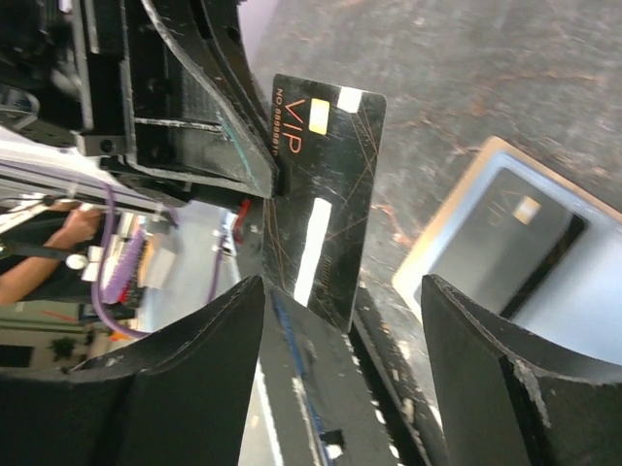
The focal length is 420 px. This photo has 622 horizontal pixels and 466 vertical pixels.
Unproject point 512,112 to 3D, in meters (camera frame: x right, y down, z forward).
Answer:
(0.106, -0.064, 0.212)

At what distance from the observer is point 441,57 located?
0.887 feet

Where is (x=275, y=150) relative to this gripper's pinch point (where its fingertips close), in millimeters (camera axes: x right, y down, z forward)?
(-25, -49, 15)

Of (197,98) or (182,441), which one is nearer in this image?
(182,441)

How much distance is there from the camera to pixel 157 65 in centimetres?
19.3

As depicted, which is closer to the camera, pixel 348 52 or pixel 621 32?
pixel 621 32

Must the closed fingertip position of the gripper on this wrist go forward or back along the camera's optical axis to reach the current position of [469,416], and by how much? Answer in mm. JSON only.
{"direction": "back", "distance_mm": 60}

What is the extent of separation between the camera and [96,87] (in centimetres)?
19.7

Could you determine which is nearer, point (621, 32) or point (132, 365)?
point (132, 365)

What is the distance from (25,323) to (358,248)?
644.7 centimetres

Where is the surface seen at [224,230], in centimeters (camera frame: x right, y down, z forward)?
(-11.2, -0.3, 56.3)

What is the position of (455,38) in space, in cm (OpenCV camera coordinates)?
(9.3, -12.6, 26.3)

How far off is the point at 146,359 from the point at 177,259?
2.350ft

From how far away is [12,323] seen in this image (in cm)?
531.7

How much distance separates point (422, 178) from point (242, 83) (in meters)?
0.132

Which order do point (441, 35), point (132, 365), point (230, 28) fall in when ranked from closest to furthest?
point (132, 365) < point (230, 28) < point (441, 35)

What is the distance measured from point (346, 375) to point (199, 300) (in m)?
0.361

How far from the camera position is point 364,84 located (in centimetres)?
34.7

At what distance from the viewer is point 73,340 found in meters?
6.135

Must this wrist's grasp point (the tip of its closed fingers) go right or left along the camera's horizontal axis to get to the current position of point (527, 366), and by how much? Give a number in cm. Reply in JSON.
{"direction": "right", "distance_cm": 2.3}

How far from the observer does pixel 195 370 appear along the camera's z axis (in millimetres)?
82

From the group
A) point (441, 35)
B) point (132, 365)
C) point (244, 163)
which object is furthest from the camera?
point (441, 35)

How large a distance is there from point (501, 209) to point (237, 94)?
0.130m

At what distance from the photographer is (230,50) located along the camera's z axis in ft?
0.612

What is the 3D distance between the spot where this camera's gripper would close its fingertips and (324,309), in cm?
1.6

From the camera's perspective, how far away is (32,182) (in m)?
0.718

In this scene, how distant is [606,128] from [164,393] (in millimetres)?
192
